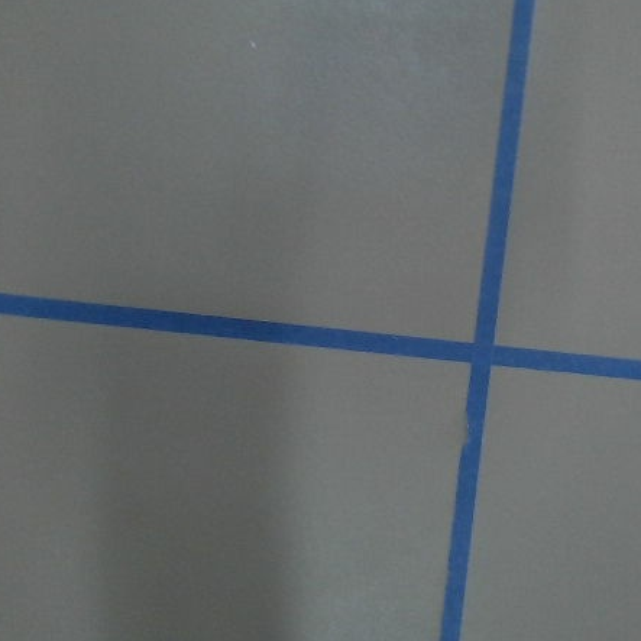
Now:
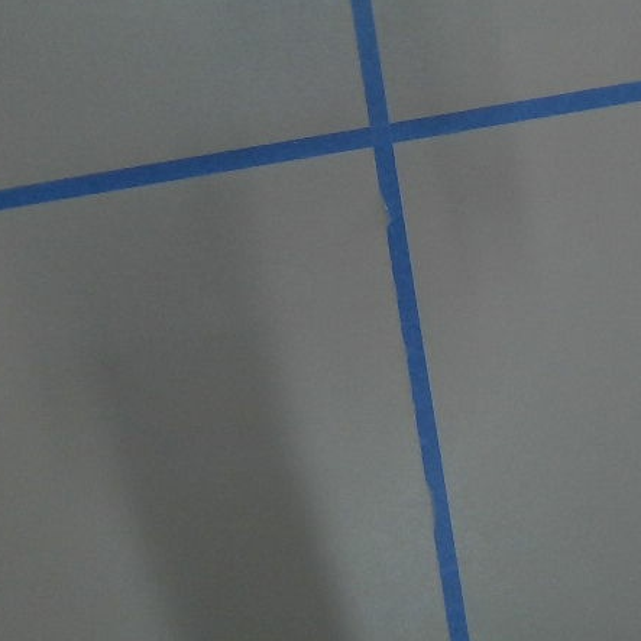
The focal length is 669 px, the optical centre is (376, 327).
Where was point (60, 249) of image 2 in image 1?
[126, 378]
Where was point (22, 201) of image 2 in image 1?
[102, 320]
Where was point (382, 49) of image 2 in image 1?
[506, 272]
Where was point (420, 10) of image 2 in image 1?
[553, 245]
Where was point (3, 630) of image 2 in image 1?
out of view
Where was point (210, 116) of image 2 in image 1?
[319, 288]
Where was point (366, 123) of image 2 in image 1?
[471, 338]
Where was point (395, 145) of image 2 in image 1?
[494, 368]
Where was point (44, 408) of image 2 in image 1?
[58, 536]
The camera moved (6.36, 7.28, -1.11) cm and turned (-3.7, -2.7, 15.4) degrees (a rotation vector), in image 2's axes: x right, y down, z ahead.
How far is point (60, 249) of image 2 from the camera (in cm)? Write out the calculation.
Same point in image 1: (126, 378)
Lens distortion: small
Without the rotation = (126, 378) rotated by (3.7, 2.7, -15.4) degrees = (179, 394)
Shift in y = 394 - 249 = 145 px
Pixels from centre = 394 - 327 = 67 px
Depth = (focal length · move down - pixels from centre · move ahead) / shift = (669 · 7.28 - 67 · (-1.11)) / 145 = (4870.32 - (-74.37)) / 145 = 4944.69 / 145 = 34.1 cm
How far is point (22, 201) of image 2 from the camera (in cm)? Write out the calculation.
Same point in image 1: (102, 320)
Lens distortion: small
Without the rotation = (102, 320) rotated by (3.7, 2.7, -15.4) degrees = (140, 345)
Shift in y = 345 - 201 = 144 px
Pixels from centre = 345 - 327 = 18 px
Depth = (focal length · move down - pixels from centre · move ahead) / shift = (669 · 7.28 - 18 · (-1.11)) / 144 = (4870.32 - (-19.98)) / 144 = 4890.3 / 144 = 34.0 cm
